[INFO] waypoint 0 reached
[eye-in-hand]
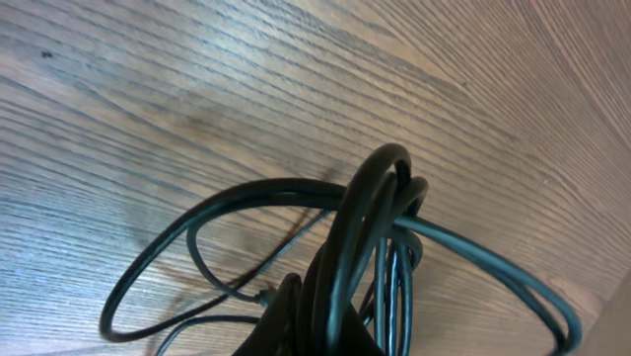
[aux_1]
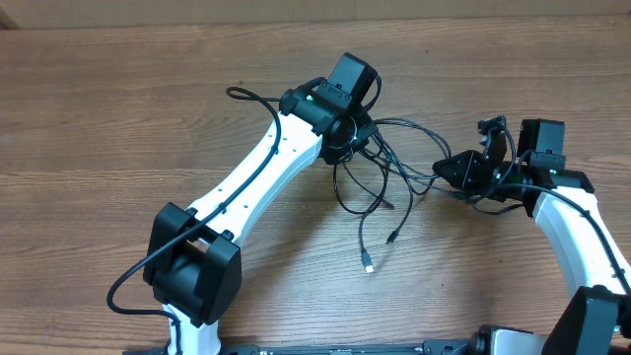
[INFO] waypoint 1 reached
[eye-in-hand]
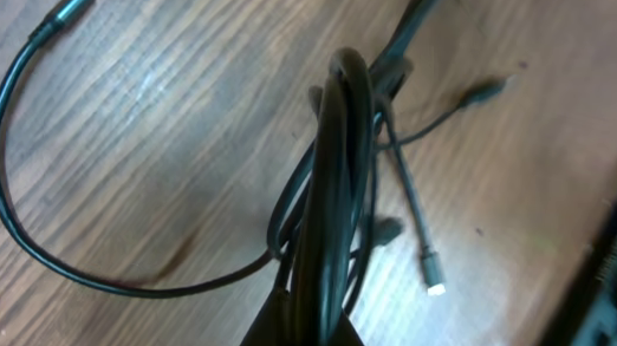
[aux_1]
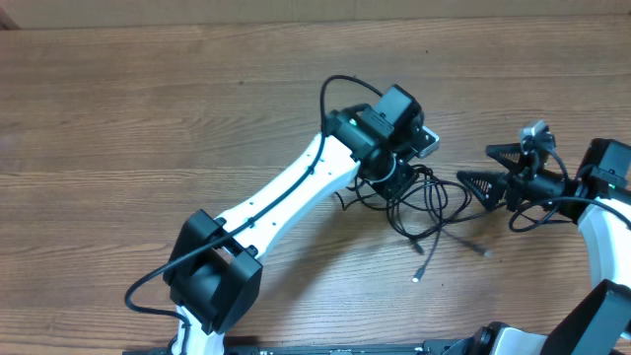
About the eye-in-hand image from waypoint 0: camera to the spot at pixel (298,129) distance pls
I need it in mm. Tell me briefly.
225 millimeters.
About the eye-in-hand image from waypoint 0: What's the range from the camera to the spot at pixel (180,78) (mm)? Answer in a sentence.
The spot at pixel (180,78) sits about 185 millimeters away.
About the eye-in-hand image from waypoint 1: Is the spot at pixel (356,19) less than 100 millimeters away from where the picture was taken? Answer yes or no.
no
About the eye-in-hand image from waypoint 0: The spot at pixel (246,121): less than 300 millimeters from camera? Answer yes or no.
yes
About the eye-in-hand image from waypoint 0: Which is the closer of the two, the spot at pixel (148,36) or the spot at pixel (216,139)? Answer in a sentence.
The spot at pixel (148,36) is nearer the lens.
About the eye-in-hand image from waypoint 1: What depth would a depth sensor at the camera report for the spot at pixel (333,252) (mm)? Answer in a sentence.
The depth is 68 millimeters.
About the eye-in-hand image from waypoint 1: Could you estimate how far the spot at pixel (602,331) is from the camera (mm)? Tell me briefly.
About 288 millimeters from the camera.
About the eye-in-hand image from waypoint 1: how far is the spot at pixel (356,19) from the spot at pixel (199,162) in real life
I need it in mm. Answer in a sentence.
That's roughly 131 millimeters.
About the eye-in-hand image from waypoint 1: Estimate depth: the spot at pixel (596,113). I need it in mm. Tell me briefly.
Maybe 311 millimeters.
